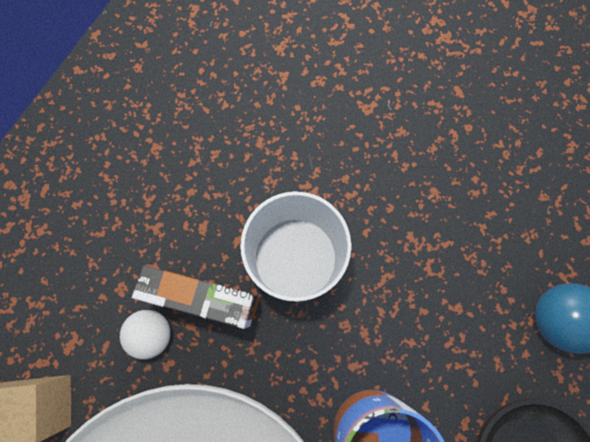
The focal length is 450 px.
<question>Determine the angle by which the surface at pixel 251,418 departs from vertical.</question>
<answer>46°</answer>
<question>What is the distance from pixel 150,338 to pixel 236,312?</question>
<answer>3.2 inches</answer>
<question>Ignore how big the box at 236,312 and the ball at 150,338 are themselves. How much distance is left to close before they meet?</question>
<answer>0.3 inches</answer>
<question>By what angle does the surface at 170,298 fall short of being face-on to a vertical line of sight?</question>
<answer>0°</answer>
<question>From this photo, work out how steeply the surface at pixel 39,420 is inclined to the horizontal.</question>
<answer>87°</answer>
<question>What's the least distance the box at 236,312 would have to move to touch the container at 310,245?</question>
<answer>0.3 inches</answer>
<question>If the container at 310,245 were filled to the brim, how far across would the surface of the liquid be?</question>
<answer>3.0 inches</answer>
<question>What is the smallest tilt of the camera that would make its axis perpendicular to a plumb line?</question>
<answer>79°</answer>
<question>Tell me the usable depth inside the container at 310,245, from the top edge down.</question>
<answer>3.2 inches</answer>
